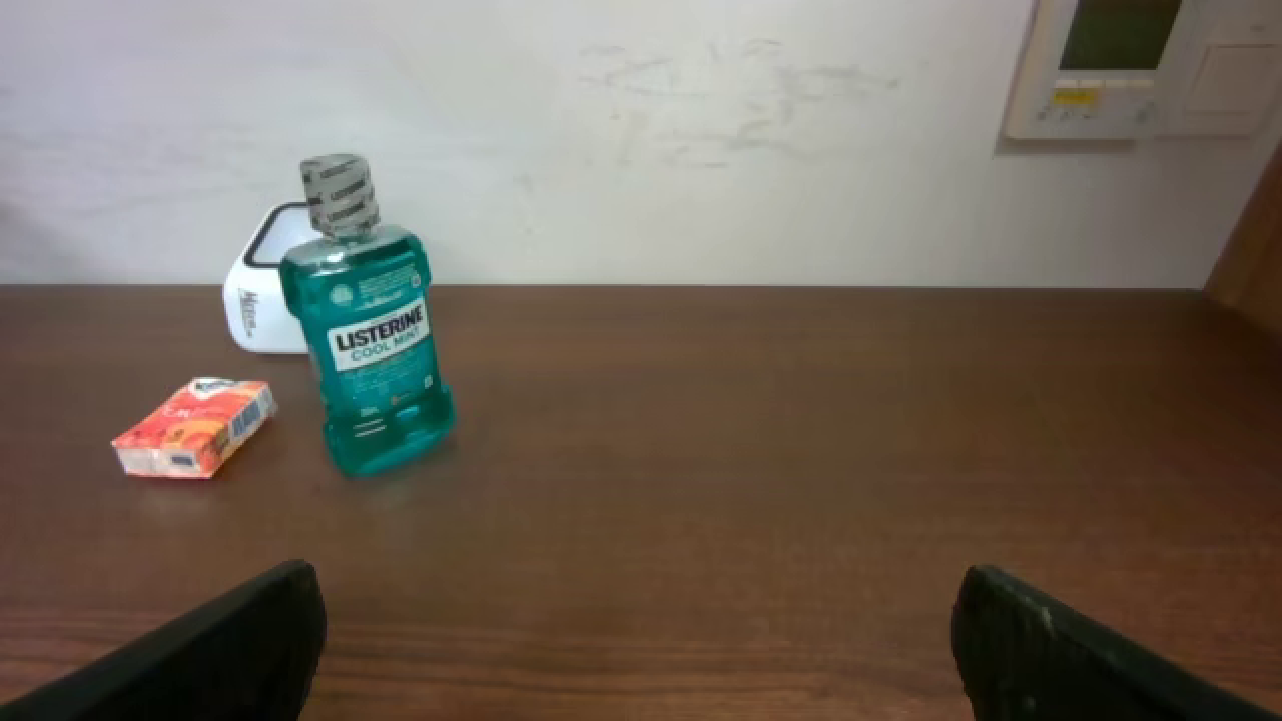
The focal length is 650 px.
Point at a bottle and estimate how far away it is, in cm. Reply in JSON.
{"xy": [353, 273], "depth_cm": 32.9}
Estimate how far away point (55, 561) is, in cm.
32.4
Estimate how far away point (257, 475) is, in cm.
38.5
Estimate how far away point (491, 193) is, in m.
0.62
